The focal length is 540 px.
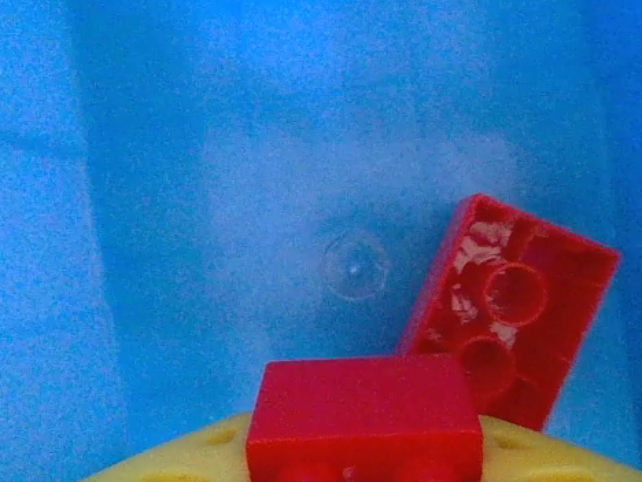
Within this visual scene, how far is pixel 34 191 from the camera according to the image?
0.121m

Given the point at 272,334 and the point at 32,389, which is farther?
the point at 272,334

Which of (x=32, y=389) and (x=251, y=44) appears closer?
(x=32, y=389)

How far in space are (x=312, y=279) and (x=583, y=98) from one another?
0.079 meters

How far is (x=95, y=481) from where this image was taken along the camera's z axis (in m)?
0.070

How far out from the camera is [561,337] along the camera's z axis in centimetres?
11.1

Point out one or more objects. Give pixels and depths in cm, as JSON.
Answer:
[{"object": "blue bin", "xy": [22, 260], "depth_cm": 11.5}, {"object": "brick", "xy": [366, 444], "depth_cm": 6.7}]

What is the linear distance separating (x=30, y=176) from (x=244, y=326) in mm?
58

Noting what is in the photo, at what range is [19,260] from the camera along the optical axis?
0.114 metres

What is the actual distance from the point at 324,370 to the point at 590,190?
84 mm

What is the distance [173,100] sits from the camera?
13.5cm

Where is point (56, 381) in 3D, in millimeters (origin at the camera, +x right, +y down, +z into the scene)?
(-57, 30, 119)

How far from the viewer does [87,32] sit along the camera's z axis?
5.36 inches

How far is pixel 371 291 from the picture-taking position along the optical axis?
131mm

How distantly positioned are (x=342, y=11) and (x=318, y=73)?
0.016 m

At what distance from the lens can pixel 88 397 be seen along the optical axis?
0.127m

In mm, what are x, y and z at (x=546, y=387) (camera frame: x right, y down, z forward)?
(48, 31, 110)
